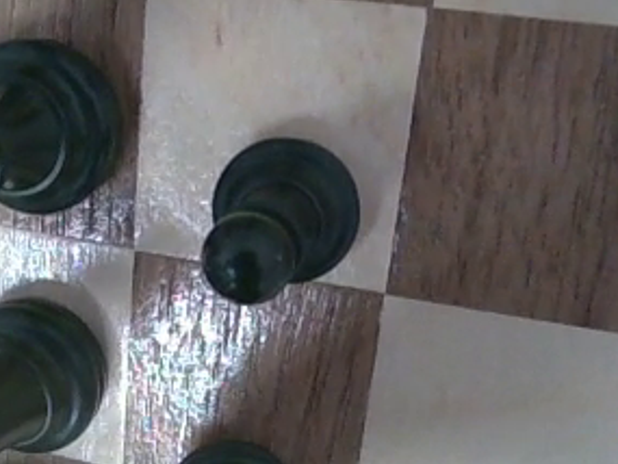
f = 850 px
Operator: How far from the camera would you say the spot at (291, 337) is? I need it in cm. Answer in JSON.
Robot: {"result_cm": 9.8}
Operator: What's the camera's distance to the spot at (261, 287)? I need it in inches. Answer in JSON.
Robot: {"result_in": 2.9}
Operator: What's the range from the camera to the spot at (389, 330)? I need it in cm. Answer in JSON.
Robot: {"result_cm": 9.6}
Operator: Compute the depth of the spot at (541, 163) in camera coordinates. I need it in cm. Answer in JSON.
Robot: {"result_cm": 8.8}
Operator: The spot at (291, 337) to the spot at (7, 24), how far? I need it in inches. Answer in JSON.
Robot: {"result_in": 1.9}
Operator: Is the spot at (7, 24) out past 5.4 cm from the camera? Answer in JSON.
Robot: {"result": true}
